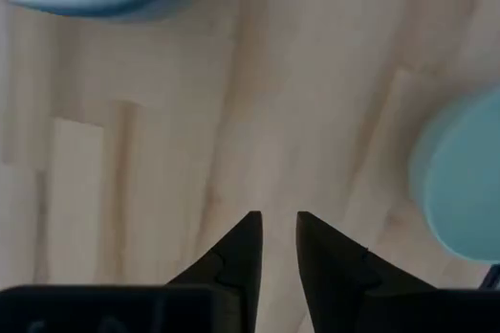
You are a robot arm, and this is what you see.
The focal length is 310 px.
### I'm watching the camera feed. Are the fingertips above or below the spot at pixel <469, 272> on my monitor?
above

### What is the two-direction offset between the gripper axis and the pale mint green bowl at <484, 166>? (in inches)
right: 8.2 inches / down: 1.5 inches

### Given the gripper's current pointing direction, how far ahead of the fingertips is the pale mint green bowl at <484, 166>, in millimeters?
182 millimeters

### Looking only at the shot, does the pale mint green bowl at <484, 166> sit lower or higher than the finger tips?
higher

